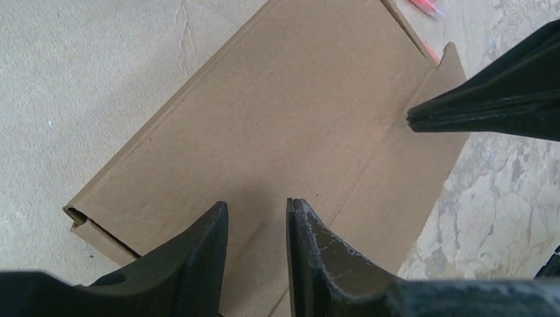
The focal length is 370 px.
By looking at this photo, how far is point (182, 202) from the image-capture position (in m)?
0.145

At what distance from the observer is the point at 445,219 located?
11.18 inches

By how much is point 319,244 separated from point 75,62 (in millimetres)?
149

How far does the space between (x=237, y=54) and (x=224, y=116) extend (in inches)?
1.11

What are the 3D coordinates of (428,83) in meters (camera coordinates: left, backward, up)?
(-0.085, -0.207, 0.043)

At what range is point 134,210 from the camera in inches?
5.37

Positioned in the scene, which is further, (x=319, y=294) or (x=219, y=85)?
(x=219, y=85)

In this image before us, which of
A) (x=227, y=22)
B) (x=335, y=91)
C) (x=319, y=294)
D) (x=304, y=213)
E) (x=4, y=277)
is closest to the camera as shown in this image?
(x=4, y=277)

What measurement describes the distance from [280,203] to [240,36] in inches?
2.97

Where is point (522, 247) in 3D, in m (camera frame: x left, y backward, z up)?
(-0.217, -0.327, -0.080)

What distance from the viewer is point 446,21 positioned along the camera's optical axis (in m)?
0.290

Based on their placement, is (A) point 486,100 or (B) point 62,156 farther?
(B) point 62,156

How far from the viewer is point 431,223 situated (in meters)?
0.277

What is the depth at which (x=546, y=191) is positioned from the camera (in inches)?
13.65

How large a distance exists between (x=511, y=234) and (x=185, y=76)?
306mm

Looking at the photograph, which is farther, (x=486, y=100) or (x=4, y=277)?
(x=486, y=100)

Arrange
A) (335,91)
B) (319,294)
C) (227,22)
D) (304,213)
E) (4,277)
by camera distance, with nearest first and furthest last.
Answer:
1. (4,277)
2. (319,294)
3. (304,213)
4. (335,91)
5. (227,22)

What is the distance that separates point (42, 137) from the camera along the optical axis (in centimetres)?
16.8

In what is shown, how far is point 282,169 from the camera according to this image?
16.4 centimetres

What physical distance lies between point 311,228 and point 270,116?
65 millimetres

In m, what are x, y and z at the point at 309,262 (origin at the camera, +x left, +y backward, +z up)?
(-0.007, -0.091, -0.025)

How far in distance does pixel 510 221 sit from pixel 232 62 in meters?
0.294

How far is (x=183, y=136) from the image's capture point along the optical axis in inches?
5.72
